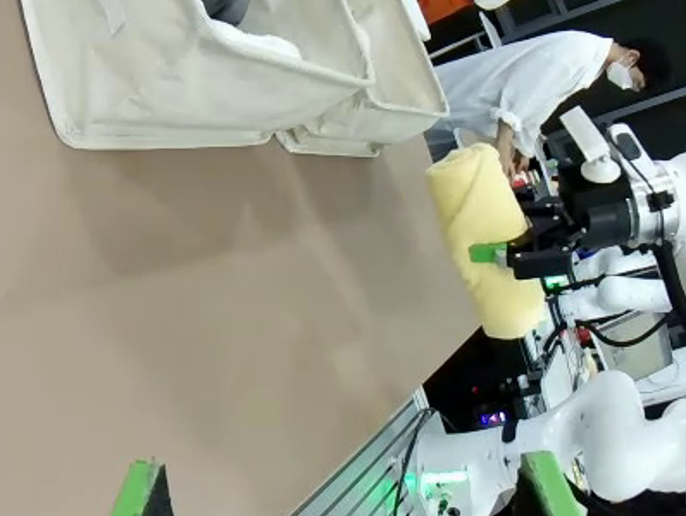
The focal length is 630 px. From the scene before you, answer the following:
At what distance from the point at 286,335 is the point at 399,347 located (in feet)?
0.797

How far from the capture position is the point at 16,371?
1.016 feet

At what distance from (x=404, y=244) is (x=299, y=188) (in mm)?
274

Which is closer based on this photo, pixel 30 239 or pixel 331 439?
pixel 30 239

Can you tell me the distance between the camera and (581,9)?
3.591 metres

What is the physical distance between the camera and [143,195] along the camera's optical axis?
450 mm

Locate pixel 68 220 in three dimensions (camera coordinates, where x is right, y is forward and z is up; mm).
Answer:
(-177, 377, 26)

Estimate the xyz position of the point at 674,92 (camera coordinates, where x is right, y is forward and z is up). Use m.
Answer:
(2.054, 3.424, 1.054)

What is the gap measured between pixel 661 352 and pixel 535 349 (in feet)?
2.517

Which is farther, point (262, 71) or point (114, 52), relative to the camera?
point (262, 71)

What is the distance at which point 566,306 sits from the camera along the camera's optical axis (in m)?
2.100

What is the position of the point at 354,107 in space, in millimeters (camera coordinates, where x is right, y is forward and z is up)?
(12, 633, 155)

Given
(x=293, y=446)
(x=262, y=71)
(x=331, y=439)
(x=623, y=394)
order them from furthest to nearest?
(x=623, y=394) > (x=331, y=439) > (x=293, y=446) > (x=262, y=71)

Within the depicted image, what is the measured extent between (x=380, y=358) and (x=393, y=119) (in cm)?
28.3

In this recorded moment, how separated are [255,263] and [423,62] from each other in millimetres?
460

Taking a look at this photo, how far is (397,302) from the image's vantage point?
80.5 cm

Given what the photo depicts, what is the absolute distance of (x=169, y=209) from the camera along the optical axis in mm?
472

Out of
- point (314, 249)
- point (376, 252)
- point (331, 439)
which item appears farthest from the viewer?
point (376, 252)

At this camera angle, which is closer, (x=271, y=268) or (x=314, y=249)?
(x=271, y=268)

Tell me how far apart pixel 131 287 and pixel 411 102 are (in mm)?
573

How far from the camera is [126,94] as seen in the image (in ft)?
1.240

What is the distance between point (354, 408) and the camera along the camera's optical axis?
0.624m

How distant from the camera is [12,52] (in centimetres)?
36.9
